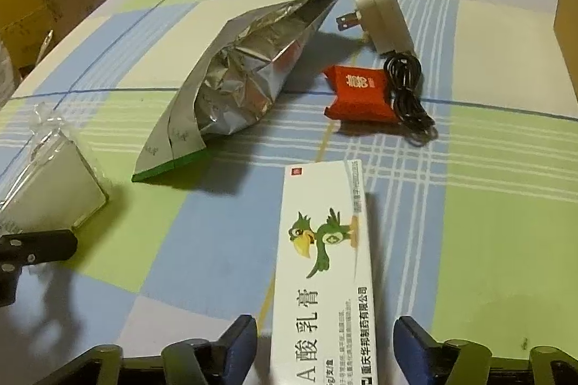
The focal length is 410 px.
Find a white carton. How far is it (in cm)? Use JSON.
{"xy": [324, 348], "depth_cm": 13.7}
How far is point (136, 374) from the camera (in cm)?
8.1
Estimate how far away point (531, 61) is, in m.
0.277
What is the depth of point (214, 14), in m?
0.381
